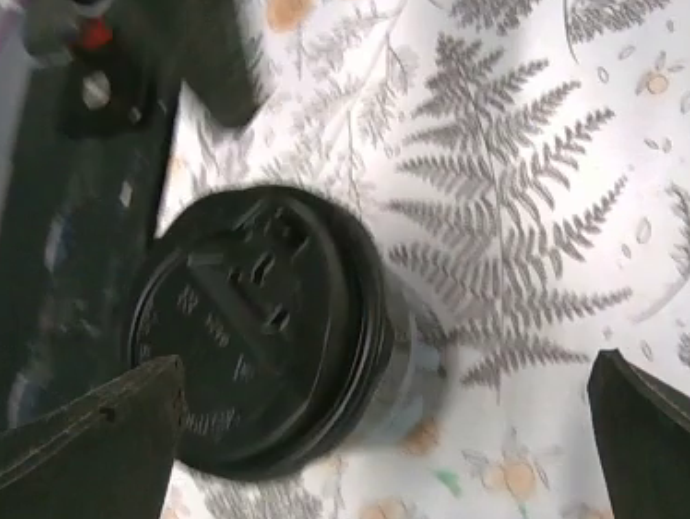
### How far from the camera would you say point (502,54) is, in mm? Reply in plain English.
Depth: 307 mm.

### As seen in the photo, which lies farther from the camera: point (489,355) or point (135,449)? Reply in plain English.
Looks like point (489,355).

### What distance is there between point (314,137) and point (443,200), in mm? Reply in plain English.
Best guess: 78 mm.

